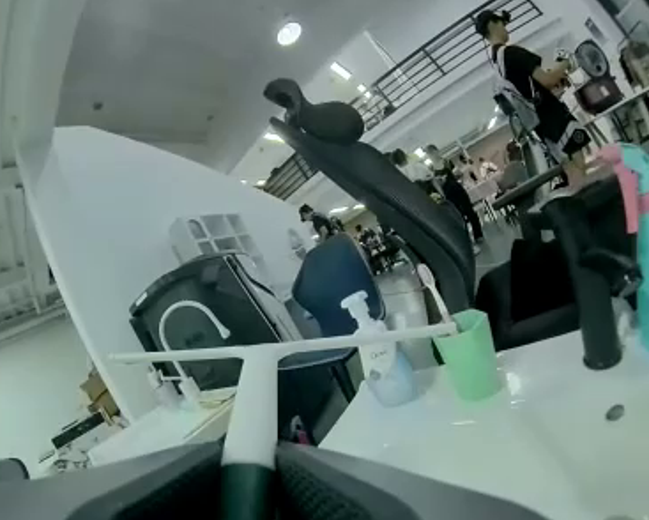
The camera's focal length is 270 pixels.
Can you tell how far point <181, 110> is from the camera? Round it.
=> 5.0 m
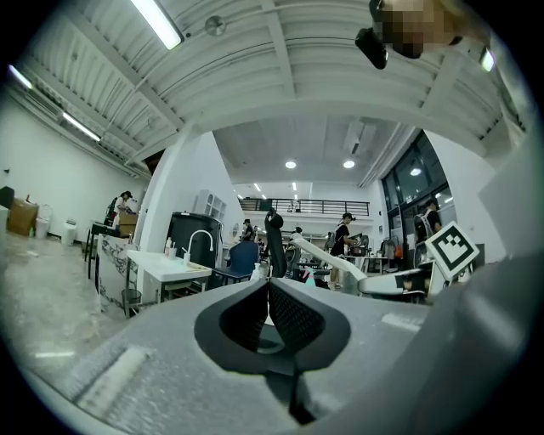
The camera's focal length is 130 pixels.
Can you tell how far point <320, 200> is from the camera? Round it.
=> 6.2 m
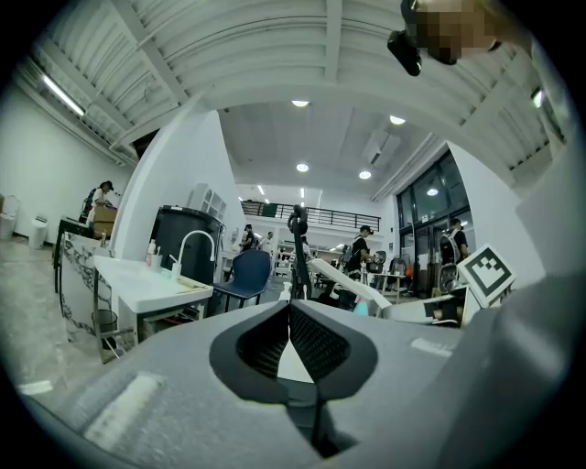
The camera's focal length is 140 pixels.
Can you tell how far point <251, 145> is from the camera? Round it.
=> 5.2 m
